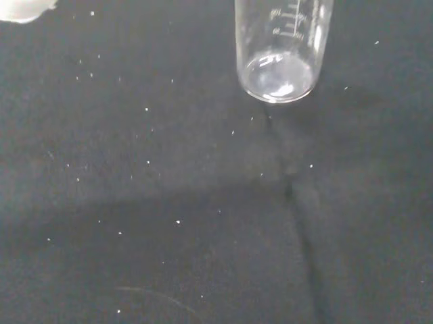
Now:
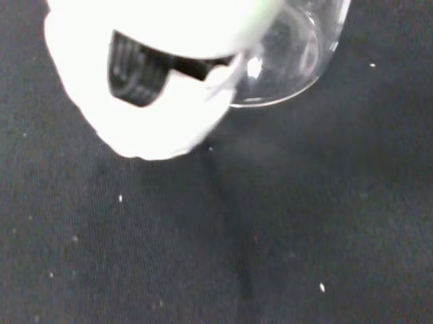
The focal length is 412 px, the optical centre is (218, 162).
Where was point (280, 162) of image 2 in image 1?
[301, 124]
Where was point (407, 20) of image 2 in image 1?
[370, 67]
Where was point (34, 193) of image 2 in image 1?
[198, 129]
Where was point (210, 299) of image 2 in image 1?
[269, 169]
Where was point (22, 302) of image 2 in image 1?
[197, 164]
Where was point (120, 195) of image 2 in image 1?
[233, 132]
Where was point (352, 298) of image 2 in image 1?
[325, 172]
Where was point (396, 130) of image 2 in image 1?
[355, 115]
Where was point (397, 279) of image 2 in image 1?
[344, 167]
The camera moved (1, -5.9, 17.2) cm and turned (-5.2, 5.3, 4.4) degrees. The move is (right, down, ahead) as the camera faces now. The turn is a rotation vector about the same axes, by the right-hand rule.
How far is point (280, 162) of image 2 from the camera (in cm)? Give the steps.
Match in image 1: (301, 124)
Lens distortion: small
Corrected for the turn = (301, 124) rotated by (5.2, -5.3, -4.4) degrees = (258, 82)
Shift in y = 82 - 162 = -80 px
Pixels from centre = 82 - 162 = -80 px
Depth = (focal length * move down - pixels from centre * move ahead) / shift = (412 * (-5.9) - (-80) * 17.2) / (-80) = (-2430.8 - (-1376)) / (-80) = -1054.8 / (-80) = 13.2 cm
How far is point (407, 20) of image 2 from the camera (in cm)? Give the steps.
Match in image 1: (370, 67)
Lens distortion: small
Corrected for the turn = (370, 67) rotated by (5.2, -5.3, -4.4) degrees = (322, 20)
Shift in x = 322 - 407 = -85 px
Pixels from centre = 322 - 218 = 104 px
Depth = (focal length * move right - pixels from centre * move ahead) / shift = (412 * 1 - 104 * 17.2) / (-85) = (412 - 1788.8) / (-85) = -1376.8 / (-85) = 16.2 cm
